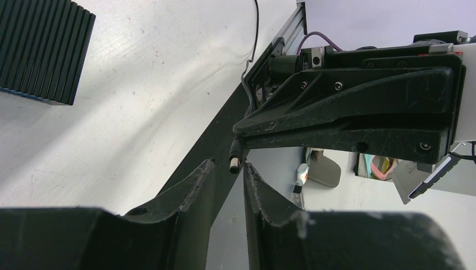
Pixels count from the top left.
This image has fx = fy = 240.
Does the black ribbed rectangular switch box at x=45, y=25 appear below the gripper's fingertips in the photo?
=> No
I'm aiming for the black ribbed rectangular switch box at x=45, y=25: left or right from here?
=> Left
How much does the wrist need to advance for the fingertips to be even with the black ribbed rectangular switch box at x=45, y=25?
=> 5.9 centimetres
